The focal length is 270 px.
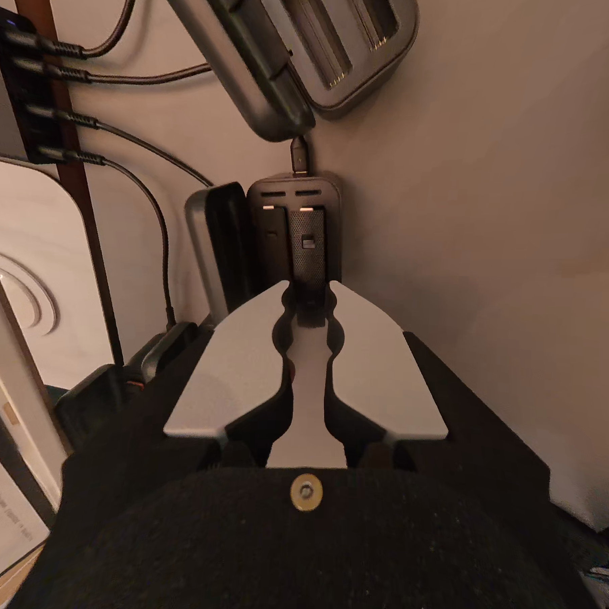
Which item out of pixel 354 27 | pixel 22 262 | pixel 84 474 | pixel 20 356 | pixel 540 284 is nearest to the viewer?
pixel 84 474

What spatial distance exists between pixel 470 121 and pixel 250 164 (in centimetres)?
12.9

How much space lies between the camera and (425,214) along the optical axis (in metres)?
0.175

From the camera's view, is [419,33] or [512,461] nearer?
[512,461]

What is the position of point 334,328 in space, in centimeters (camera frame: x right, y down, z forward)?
(1.1, 0.9, 9.9)

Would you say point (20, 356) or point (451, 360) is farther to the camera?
point (451, 360)

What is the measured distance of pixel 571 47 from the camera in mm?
129

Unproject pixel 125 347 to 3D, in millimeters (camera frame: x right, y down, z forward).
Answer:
(-173, 41, 267)

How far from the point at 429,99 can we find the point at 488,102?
0.031 meters

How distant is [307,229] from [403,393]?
0.278 feet

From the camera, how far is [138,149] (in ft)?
0.584

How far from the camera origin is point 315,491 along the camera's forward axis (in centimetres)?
5.1

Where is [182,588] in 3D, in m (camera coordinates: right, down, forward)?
(-0.017, 0.040, 0.039)

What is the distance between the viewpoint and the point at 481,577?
3.9cm

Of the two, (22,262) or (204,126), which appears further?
(22,262)

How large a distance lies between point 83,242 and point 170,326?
0.089m

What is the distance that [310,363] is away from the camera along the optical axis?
249 mm

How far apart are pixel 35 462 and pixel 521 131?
13.37 inches

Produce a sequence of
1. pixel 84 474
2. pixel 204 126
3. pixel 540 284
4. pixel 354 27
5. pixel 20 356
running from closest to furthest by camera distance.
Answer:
pixel 84 474 → pixel 354 27 → pixel 20 356 → pixel 204 126 → pixel 540 284

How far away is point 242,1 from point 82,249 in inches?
7.85

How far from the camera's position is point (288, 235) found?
13.8 centimetres

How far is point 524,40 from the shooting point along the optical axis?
130 mm

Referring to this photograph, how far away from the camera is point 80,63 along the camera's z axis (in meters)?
0.158
